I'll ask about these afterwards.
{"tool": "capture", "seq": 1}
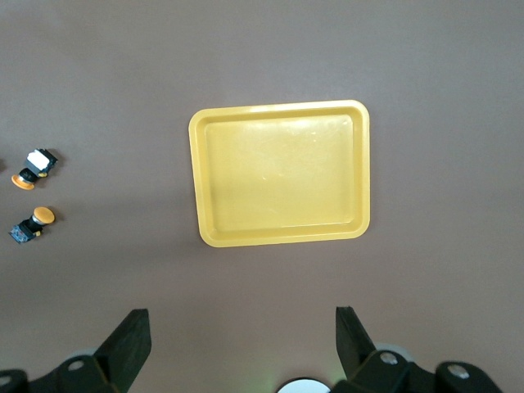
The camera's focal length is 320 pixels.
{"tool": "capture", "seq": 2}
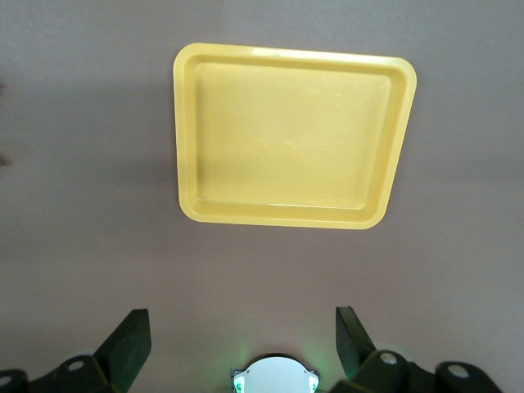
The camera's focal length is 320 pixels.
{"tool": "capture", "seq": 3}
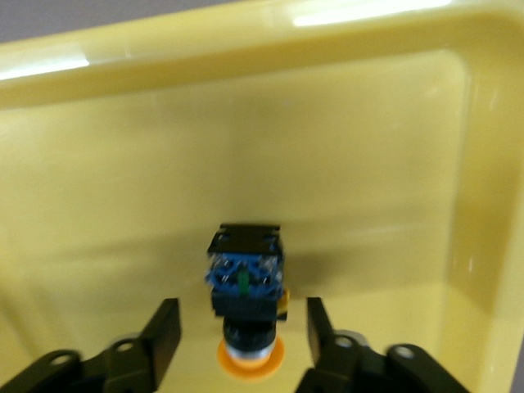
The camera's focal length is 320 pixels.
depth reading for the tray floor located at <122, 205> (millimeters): 171
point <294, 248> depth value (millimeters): 172
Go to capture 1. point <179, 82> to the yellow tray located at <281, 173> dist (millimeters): 257
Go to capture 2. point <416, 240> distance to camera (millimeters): 565
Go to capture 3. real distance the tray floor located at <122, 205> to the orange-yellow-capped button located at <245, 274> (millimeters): 78
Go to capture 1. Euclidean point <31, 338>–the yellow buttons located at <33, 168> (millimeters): 386
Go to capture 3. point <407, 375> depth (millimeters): 94
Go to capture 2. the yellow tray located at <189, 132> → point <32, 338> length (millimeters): 568
